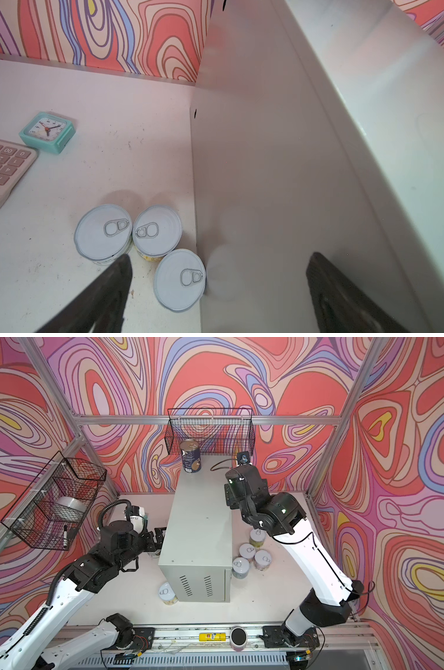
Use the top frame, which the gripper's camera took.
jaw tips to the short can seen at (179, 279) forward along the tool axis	12 cm
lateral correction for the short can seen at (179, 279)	left
